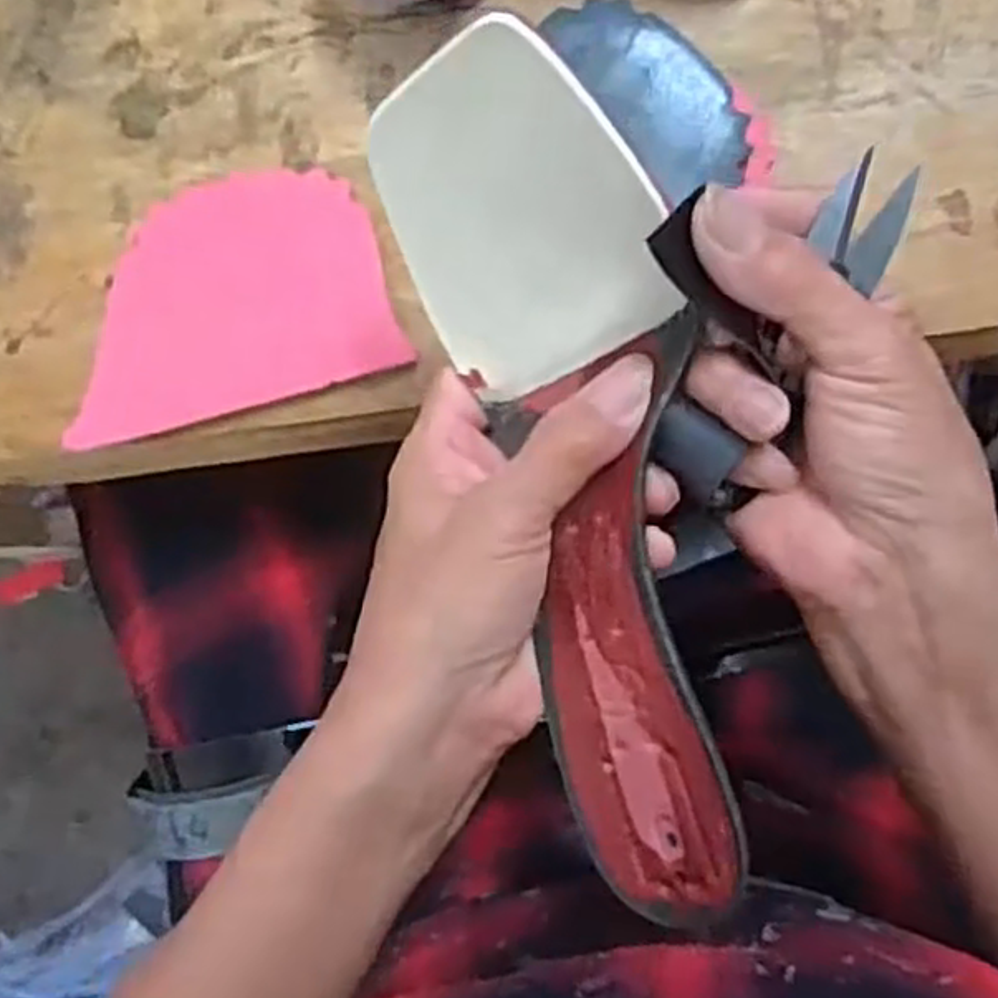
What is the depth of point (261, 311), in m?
0.408
